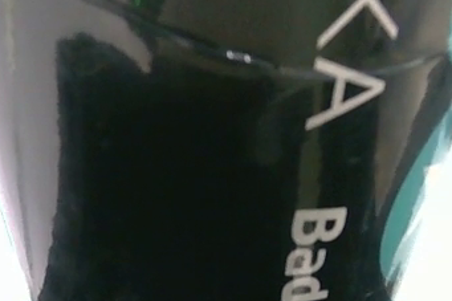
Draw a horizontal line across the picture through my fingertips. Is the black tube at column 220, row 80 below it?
nope
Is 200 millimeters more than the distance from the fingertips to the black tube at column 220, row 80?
yep
